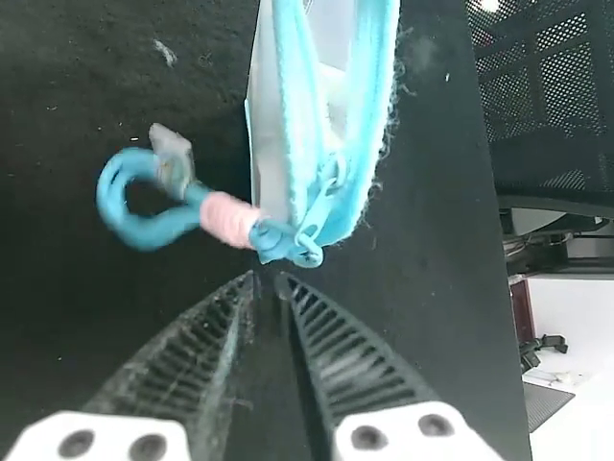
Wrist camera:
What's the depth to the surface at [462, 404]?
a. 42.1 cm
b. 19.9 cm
a. 42.1 cm
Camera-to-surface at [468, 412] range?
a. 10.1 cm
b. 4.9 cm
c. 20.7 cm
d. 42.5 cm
d. 42.5 cm
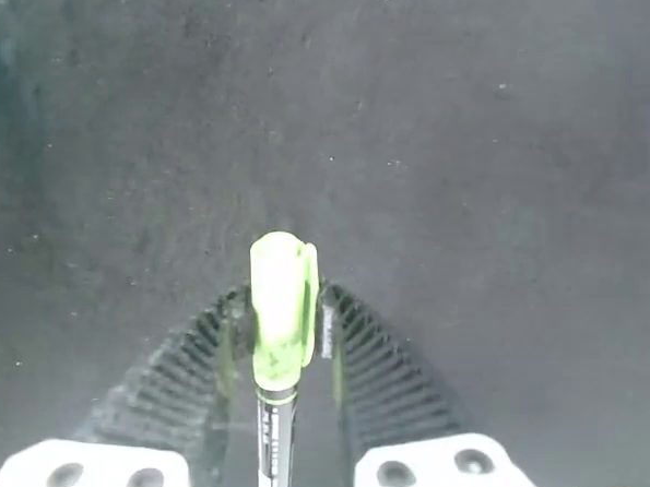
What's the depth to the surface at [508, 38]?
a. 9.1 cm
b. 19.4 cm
b. 19.4 cm
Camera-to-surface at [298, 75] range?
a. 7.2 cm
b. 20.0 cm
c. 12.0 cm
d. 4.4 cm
b. 20.0 cm
